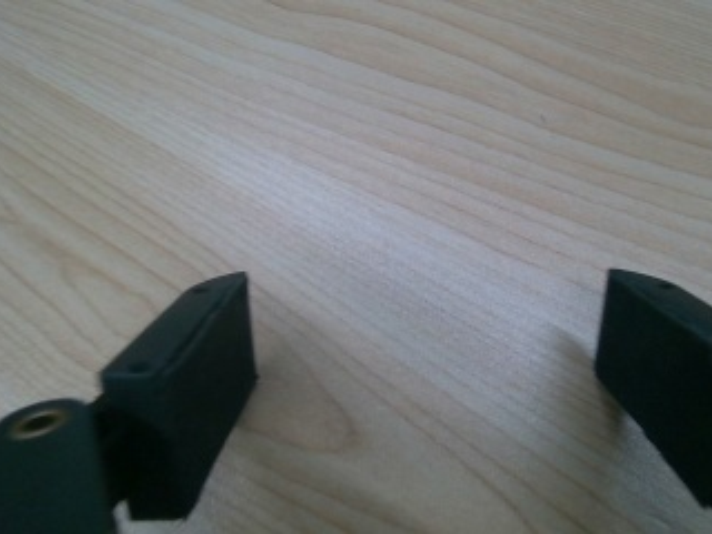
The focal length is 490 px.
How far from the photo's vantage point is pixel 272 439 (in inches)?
3.90

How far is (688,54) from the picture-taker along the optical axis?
150mm

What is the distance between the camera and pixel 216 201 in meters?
0.129

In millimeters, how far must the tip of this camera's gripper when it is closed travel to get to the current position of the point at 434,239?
16

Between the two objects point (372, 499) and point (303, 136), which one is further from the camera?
point (303, 136)

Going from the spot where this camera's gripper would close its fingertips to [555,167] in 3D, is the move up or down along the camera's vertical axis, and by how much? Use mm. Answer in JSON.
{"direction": "up", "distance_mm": 34}

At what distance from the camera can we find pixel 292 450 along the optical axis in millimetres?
98

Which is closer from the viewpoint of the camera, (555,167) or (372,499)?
(372,499)

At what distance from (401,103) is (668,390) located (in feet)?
0.347

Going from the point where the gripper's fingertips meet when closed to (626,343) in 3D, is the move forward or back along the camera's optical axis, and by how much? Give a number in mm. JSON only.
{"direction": "back", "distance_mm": 33}

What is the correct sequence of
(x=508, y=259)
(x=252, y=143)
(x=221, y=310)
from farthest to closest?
(x=252, y=143) > (x=508, y=259) > (x=221, y=310)

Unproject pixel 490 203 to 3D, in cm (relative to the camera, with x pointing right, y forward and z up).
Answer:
(3.5, 12.4, 1.7)

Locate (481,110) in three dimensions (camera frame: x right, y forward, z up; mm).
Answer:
(37, 141, 46)

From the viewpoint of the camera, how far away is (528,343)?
106 millimetres

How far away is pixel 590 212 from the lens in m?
0.122

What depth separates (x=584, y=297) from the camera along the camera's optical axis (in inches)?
4.34

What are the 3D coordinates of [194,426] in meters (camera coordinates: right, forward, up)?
(-0.022, 0.068, -0.022)

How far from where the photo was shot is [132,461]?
0.210 feet

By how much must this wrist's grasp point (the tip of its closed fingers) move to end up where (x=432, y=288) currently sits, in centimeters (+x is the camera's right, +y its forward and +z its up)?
(0.2, 0.2, 0.1)

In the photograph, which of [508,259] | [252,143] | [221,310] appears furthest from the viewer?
[252,143]

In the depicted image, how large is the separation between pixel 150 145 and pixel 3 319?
57 millimetres

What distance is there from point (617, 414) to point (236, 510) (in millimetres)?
79

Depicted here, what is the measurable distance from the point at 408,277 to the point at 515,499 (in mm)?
52

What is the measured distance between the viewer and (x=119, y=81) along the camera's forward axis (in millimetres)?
154

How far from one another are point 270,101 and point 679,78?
127 mm

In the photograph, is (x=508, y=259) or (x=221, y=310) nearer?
(x=221, y=310)

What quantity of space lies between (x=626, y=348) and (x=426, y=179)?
0.225ft
